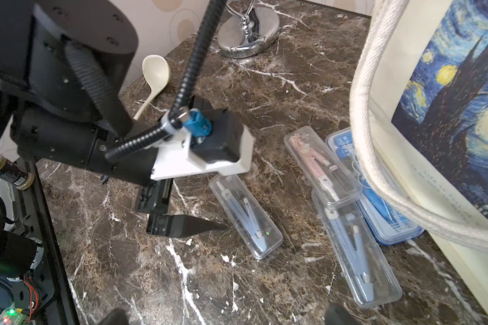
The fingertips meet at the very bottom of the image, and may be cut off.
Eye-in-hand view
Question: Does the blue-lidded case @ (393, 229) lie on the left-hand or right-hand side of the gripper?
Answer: Right

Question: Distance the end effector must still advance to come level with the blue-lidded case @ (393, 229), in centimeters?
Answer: 15.7 centimeters

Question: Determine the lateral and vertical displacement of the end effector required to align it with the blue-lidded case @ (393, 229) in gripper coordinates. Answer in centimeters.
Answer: Right 18.8 centimeters; down 7.6 centimeters

